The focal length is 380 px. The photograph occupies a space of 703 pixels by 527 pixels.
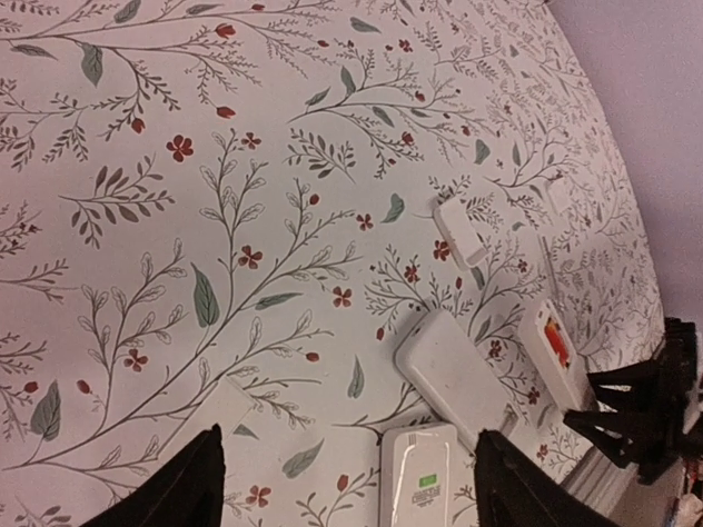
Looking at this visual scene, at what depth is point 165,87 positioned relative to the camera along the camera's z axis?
8.04 inches

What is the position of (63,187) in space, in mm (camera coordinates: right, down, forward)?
(-160, -42, 166)

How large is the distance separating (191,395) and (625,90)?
813 mm

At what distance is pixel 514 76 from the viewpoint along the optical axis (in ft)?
1.341

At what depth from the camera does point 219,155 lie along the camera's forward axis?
21.5 cm

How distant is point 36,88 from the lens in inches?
6.34

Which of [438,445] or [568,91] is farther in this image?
[568,91]

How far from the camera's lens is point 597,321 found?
0.394 metres

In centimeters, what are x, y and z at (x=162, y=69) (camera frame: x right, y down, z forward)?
(-12.3, -12.7, 20.5)

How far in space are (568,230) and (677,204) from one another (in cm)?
37.5

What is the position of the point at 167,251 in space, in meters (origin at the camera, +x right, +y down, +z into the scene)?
(-0.101, -0.006, 0.191)

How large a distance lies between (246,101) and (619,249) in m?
0.529

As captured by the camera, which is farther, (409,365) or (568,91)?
(568,91)

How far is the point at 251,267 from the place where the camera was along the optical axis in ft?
0.698

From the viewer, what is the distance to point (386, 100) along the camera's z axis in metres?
0.289

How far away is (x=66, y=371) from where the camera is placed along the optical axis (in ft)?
0.499

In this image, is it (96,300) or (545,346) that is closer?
(96,300)

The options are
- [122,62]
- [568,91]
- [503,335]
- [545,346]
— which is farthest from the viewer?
[568,91]

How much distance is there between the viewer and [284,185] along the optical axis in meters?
0.233

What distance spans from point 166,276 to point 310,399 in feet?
0.357

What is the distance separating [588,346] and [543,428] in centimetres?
12.7

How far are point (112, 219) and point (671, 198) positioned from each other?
80.4 centimetres

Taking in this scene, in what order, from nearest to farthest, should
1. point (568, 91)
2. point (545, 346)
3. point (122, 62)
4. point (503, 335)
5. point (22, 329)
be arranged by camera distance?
point (22, 329)
point (122, 62)
point (545, 346)
point (503, 335)
point (568, 91)
